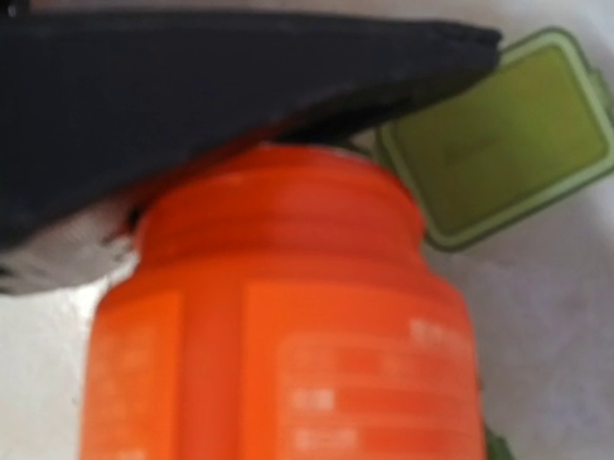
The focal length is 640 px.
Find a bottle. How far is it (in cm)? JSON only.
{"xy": [280, 364], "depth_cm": 5.9}
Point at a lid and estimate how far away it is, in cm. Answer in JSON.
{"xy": [511, 145], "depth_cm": 11.0}
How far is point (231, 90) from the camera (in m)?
0.067
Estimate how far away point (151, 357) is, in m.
0.064
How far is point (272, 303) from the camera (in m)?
0.062
